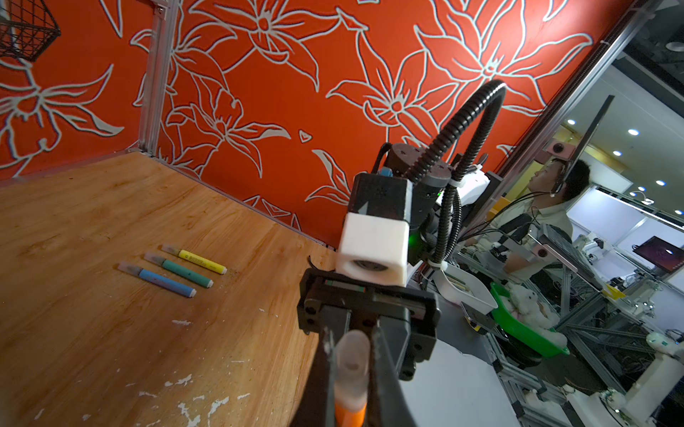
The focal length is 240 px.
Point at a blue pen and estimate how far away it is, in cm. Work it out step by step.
Location: (146, 274)
Endpoints: (119, 264), (194, 294)
Apparent size = √((194 - 119)² + (294 - 264)²) = 81 px
Physical size ≈ 14.2 cm
Distance = focal length × physical size / apparent size = 240 × 14.2 / 81 = 42.1 cm
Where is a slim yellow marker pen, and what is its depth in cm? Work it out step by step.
Location: (167, 248)
Endpoints: (161, 245), (226, 271)
Apparent size = √((226 - 161)² + (271 - 245)²) = 70 px
Physical size ≈ 14.1 cm
Distance = focal length × physical size / apparent size = 240 × 14.1 / 70 = 48.3 cm
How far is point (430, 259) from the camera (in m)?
0.269
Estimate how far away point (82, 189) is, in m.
0.521
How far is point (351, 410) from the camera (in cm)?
6.2
